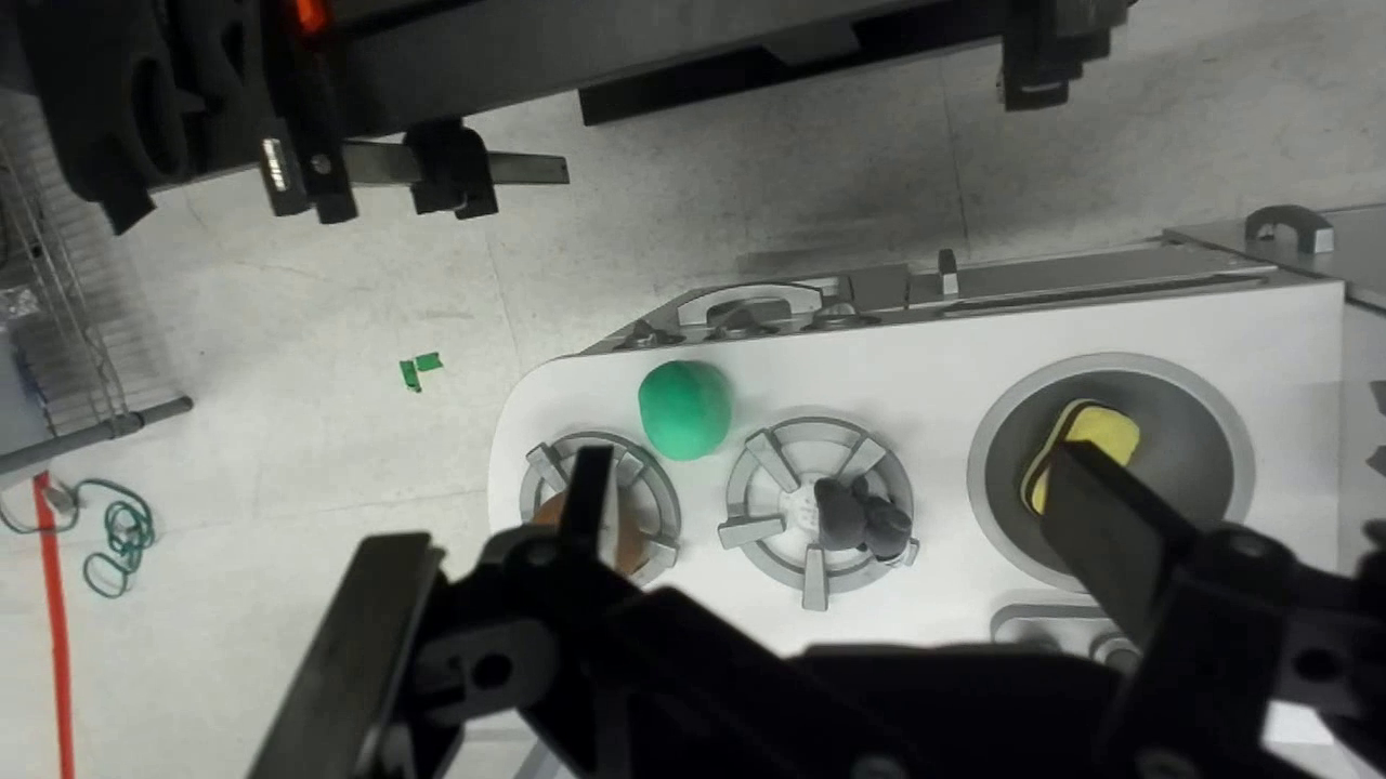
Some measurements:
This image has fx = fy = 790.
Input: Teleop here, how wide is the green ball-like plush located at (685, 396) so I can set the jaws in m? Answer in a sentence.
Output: That'd be about 0.06 metres.
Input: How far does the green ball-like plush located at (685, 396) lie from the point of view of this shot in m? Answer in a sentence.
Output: That's 0.55 metres.
